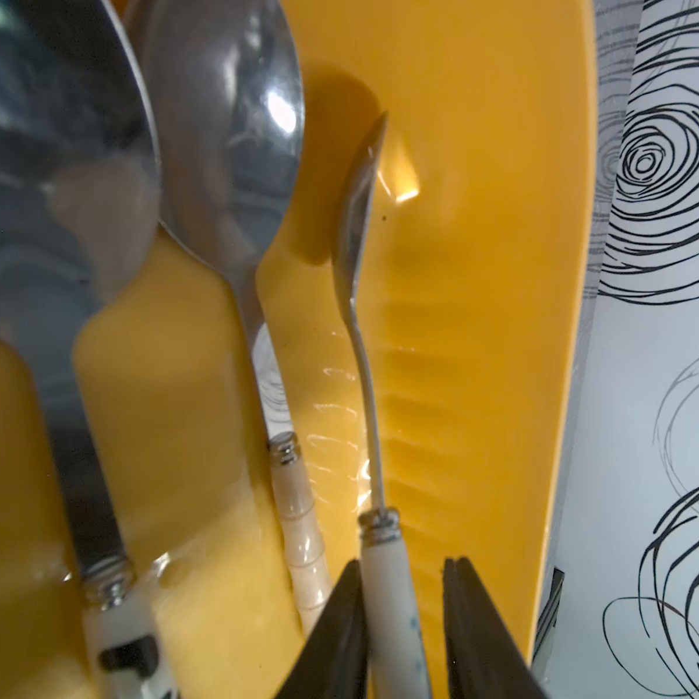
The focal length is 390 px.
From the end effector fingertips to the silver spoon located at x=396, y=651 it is 0.024 meters.
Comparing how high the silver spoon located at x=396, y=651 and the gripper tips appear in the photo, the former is lower.
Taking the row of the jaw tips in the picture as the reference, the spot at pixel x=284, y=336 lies above it.
